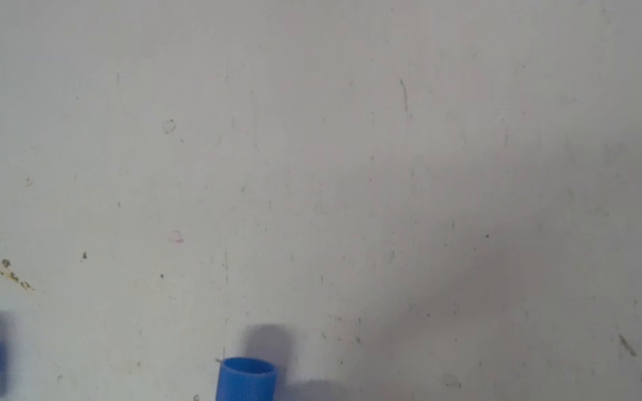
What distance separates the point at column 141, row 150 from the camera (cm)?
About 14.0cm from the camera.
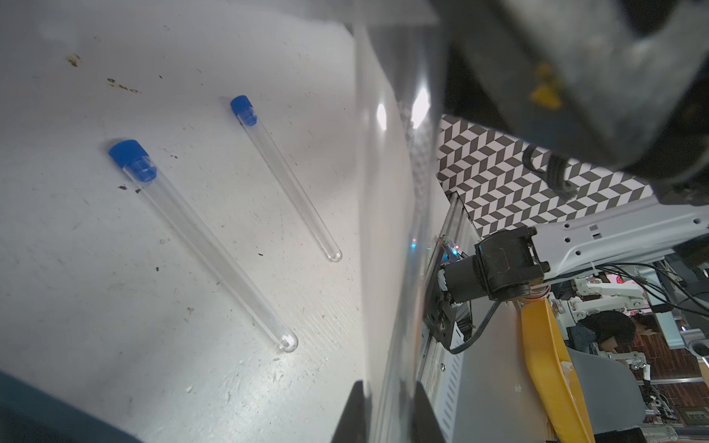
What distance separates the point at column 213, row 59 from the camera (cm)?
About 25.3cm from the camera.
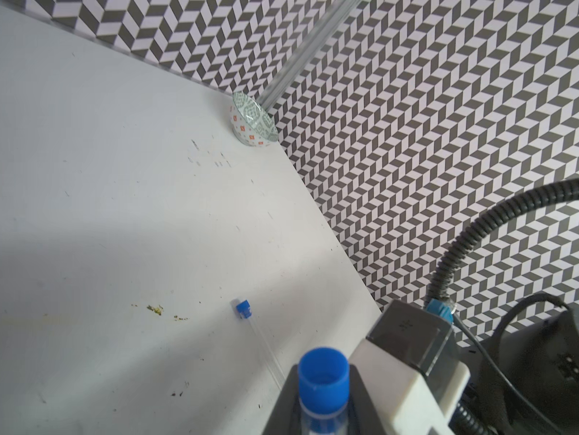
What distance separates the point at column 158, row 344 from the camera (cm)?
About 24.4cm from the camera.
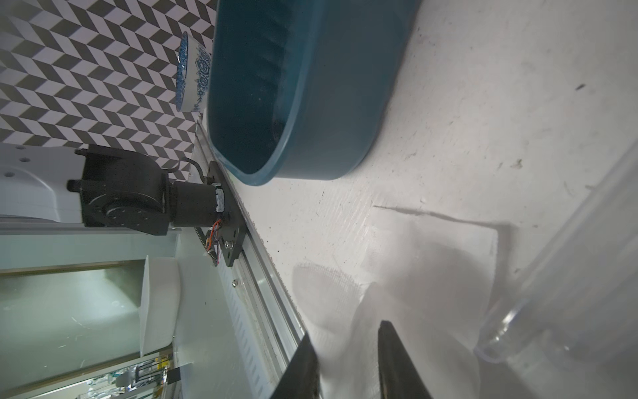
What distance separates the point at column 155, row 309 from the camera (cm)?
About 49.0cm from the camera.
